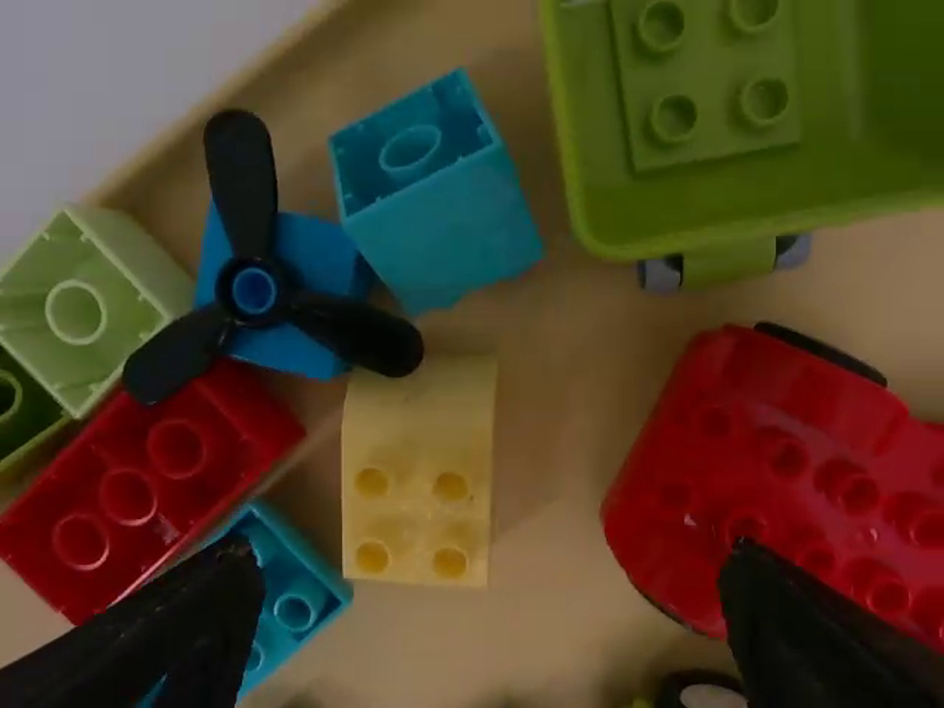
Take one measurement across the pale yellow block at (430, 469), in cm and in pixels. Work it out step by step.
Physical size ≈ 3.1 cm
Edges: (341, 467), (491, 472)
Size in pixels = √((491 − 341)² + (472 − 467)²) = 150 px
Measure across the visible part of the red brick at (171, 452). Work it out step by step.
Physical size ≈ 6.8 cm
Edges: (34, 590), (252, 372)
Size in pixels = √((252 − 34)² + (590 − 372)²) = 308 px
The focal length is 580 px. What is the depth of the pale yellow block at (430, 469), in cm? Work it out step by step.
Distance from the camera = focal length × physical size / size in pixels = 580 × 3.1 / 150 = 12.0 cm
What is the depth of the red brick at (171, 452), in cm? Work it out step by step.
Distance from the camera = focal length × physical size / size in pixels = 580 × 6.8 / 308 = 12.8 cm
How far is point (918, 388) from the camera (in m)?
0.131
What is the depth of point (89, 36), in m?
0.134
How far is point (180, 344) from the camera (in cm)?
11.4
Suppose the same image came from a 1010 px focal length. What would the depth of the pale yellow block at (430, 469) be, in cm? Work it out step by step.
Distance from the camera = focal length × physical size / size in pixels = 1010 × 3.1 / 150 = 20.9 cm
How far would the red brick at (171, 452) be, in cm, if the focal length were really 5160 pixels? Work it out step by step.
Distance from the camera = focal length × physical size / size in pixels = 5160 × 6.8 / 308 = 113.9 cm
